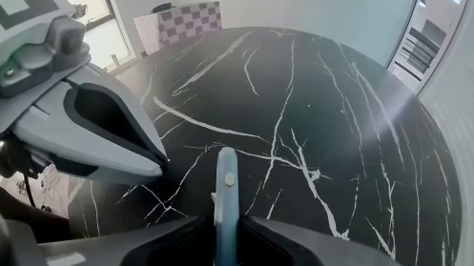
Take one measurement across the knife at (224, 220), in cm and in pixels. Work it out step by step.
Physical size ≈ 1.8 cm
Edges: (214, 220), (239, 220)
Apparent size = 239 - 214 = 25 px
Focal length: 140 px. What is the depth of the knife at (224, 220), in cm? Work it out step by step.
Depth = focal length * physical size / apparent size = 140 * 1.8 / 25 = 10.1 cm
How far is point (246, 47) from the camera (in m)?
0.312
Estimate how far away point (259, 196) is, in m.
0.123
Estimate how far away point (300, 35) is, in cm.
38.4
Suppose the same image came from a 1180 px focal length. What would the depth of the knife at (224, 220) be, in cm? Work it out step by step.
Depth = focal length * physical size / apparent size = 1180 * 1.8 / 25 = 85.0 cm
